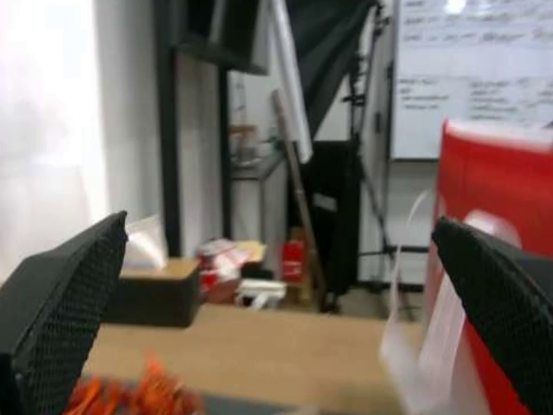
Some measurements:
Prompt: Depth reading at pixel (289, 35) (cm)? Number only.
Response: 113.8

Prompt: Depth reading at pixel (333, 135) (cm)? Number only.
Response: 261.3

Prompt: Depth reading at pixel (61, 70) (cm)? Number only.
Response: 73.3

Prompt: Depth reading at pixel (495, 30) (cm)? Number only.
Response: 214.2

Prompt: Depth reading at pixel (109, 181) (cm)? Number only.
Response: 78.5

